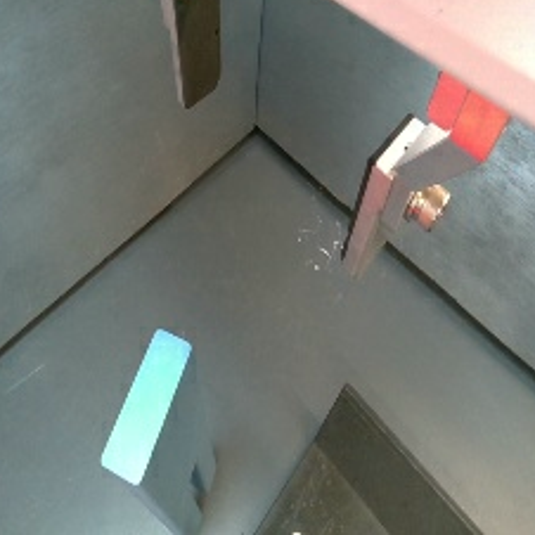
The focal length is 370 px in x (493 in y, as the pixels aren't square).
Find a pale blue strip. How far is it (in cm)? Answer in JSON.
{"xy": [147, 405], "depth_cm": 13.0}
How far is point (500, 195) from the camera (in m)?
0.292
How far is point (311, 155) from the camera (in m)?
0.380
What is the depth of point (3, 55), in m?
0.288
